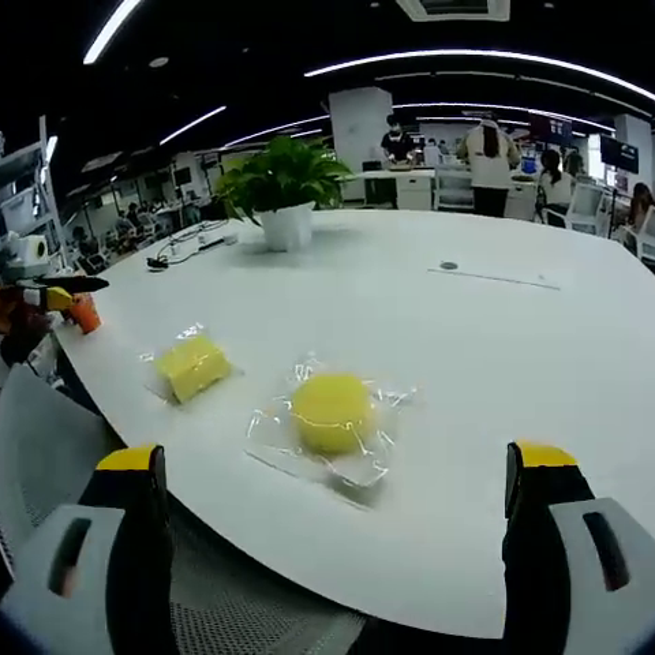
In pixel coordinates with the origin at the top-left and y increasing downward, which has the larger y value: the round yellow silicone block at 332,410 or the potted plant?
Options: the potted plant | the round yellow silicone block
the round yellow silicone block

If objects were handed over in order from the top of the image to the bottom, which of the round yellow silicone block at 332,410 or the potted plant would be handed over first?
Options: the round yellow silicone block | the potted plant
the potted plant

